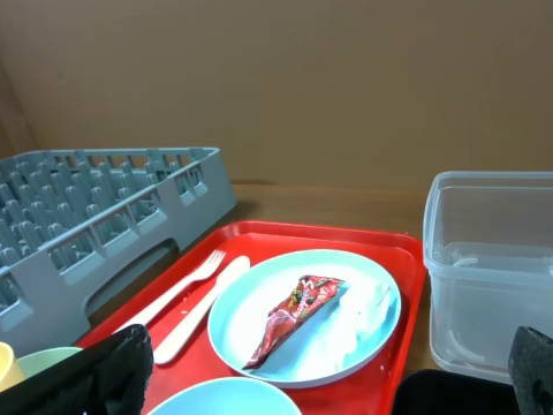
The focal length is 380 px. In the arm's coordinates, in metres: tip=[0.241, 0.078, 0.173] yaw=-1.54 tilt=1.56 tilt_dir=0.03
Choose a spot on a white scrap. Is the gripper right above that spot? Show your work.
White scrap: at (369, 309)
Where the gripper would land: below the picture
Gap right in the picture ≈ 0.019 m
Gap up in the picture ≈ 0.218 m
Picture right, in the arm's axes = (cos(yaw), sin(yaw)) = (cos(-1.54), sin(-1.54)) = (0.031, -1.000)
Picture up, in the arm's axes = (-sin(yaw), cos(yaw)) = (1.000, 0.031)
Move = gap right × picture right + gap up × picture up = 0.019 × (0.031, -1.000) + 0.218 × (1.000, 0.031) = (0.219, -0.012) m
Target = tip + move = (0.241, 0.078) + (0.219, -0.012) = (0.460, 0.066) m
Length of the move = √(0.219² + (-0.012)²) = 0.219 m
Lined up (within 0.02 m)? 0.219 ≥ 0.02, so no
